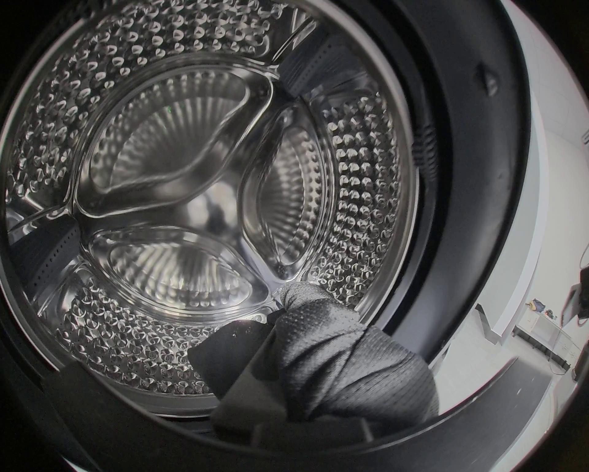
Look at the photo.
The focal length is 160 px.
What distance separates the steel drum at (183, 178) from the camera? Tell me briefly. That's 8 inches.
Find the distance between the point at (271, 272) and the camera. Tell me briefly. The camera is 14 inches from the point at (271, 272).
What's the as-the-crow-flies distance from the steel drum at (183, 178) to the point at (320, 170)? Tell me briefly. The distance is about 11 inches.
depth from camera for the point at (298, 244)
Tell me briefly. Maybe 15 inches.
